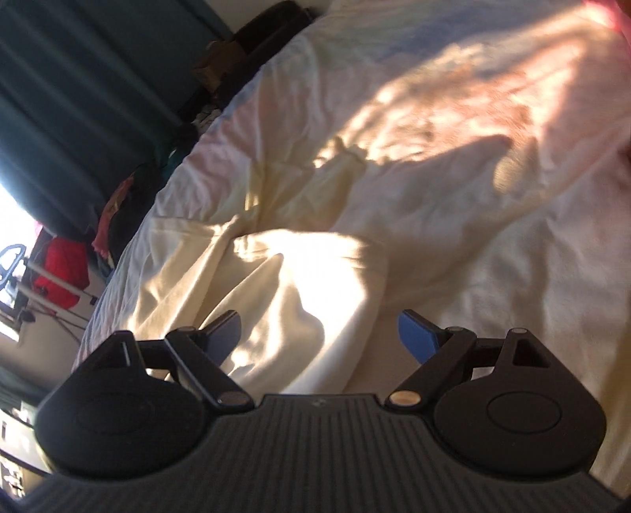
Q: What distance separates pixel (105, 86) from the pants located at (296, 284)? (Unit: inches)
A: 66.7 in
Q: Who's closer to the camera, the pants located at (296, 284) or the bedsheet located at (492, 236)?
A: the bedsheet
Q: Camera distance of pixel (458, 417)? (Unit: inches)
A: 1.8 in
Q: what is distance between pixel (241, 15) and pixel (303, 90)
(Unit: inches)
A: 57.2 in
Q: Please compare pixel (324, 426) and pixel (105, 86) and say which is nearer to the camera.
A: pixel (324, 426)
